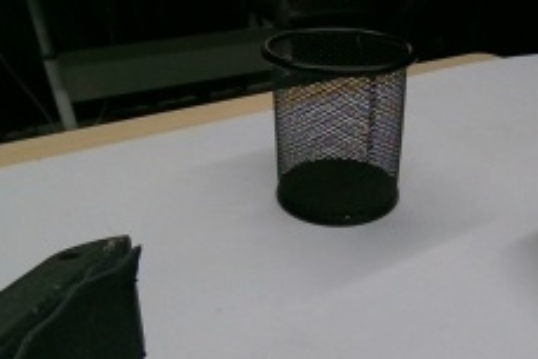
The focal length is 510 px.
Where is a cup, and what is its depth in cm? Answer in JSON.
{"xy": [337, 179], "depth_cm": 30.2}
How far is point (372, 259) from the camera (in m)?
0.294
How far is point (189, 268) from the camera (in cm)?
28.2
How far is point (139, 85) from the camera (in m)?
1.564
